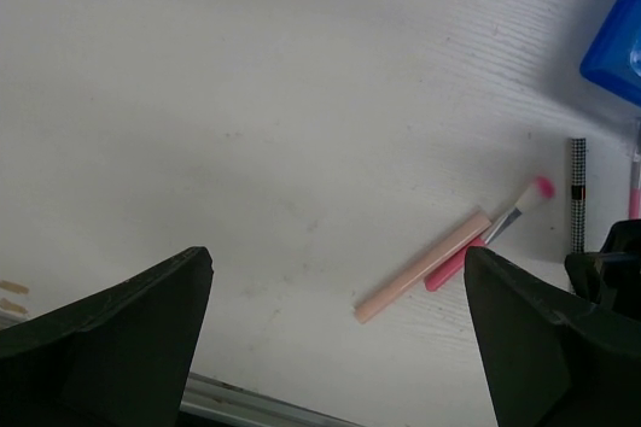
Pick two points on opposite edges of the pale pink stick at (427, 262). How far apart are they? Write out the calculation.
Real size ≈ 12.9 cm
Edges: (357, 318), (485, 217)
Size in pixels = sqrt((485 - 357)^2 + (318 - 217)^2) = 163 px
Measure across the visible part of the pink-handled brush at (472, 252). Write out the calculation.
Real size ≈ 12.3 cm
Edges: (430, 291), (550, 182)
Size in pixels = sqrt((550 - 430)^2 + (291 - 182)^2) = 162 px
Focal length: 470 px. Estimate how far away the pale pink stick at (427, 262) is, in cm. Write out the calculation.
Distance = focal length * real size / size in pixels = 470 * 12.9 / 163 = 37.2 cm
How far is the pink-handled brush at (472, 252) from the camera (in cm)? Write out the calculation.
Distance = focal length * real size / size in pixels = 470 * 12.3 / 162 = 35.7 cm
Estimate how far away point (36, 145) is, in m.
0.379
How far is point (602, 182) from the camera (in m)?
0.351
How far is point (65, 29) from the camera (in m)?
0.358
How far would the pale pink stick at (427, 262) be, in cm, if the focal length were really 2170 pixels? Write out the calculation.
Distance = focal length * real size / size in pixels = 2170 * 12.9 / 163 = 171.7 cm
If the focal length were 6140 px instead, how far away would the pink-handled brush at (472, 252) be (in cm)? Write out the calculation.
Distance = focal length * real size / size in pixels = 6140 * 12.3 / 162 = 466.2 cm
